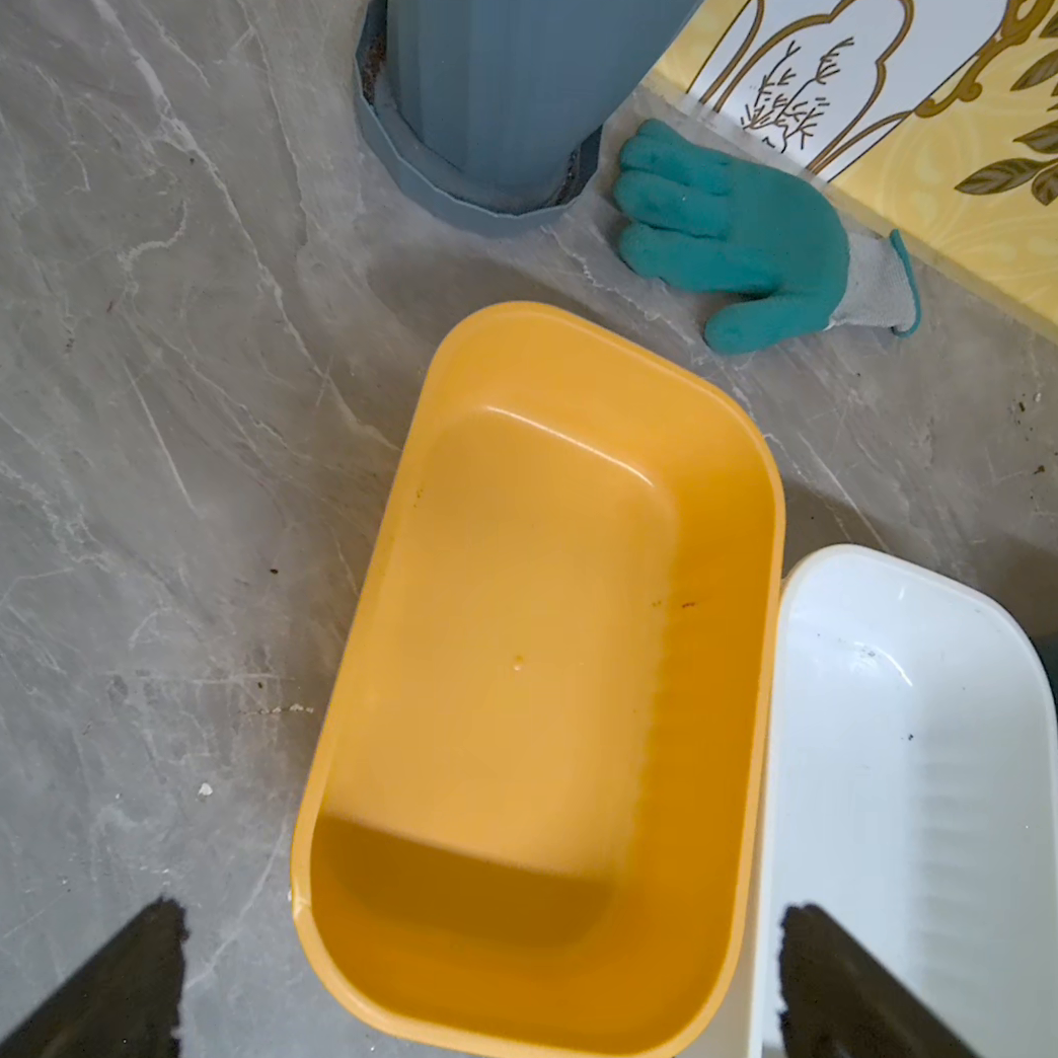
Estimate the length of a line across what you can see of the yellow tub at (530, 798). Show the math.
Physical size ≈ 24.6 cm
Edges: (476, 1051), (650, 353)
Size in pixels = sqrt((650 - 476)^2 + (1051 - 353)^2) = 719 px
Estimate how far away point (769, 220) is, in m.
0.40
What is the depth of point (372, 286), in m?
0.32
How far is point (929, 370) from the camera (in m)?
0.44
